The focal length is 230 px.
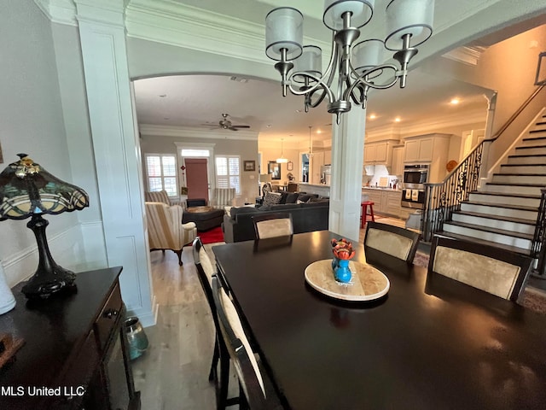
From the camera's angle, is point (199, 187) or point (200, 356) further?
point (199, 187)

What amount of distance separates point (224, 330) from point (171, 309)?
1.96 metres

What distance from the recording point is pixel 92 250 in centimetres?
201

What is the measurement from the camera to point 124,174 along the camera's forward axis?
1.95 m

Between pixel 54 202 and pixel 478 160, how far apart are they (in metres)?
6.07

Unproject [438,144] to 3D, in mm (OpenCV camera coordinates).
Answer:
(4259, -1544, 5961)

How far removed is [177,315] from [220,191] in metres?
4.89

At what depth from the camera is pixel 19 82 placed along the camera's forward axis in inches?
54.3

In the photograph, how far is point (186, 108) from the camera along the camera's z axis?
518 cm

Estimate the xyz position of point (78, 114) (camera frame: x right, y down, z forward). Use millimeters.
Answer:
(-1546, -721, 1842)

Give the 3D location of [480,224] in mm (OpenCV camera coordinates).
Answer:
(3505, 324, 3918)

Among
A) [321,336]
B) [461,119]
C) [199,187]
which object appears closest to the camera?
[321,336]

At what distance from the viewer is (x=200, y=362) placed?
1.80 m

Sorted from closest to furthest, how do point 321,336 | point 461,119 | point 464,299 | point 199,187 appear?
point 321,336, point 464,299, point 461,119, point 199,187

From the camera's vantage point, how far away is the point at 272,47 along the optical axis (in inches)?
50.9

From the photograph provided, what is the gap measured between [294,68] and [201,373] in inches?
94.6

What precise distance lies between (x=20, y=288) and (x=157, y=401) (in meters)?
1.04

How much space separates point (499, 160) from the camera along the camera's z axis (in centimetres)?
445

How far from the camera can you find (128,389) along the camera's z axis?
1.29 meters

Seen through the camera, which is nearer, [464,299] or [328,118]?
[464,299]

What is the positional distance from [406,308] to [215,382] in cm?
127

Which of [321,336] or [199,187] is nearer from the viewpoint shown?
[321,336]

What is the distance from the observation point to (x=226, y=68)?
226cm
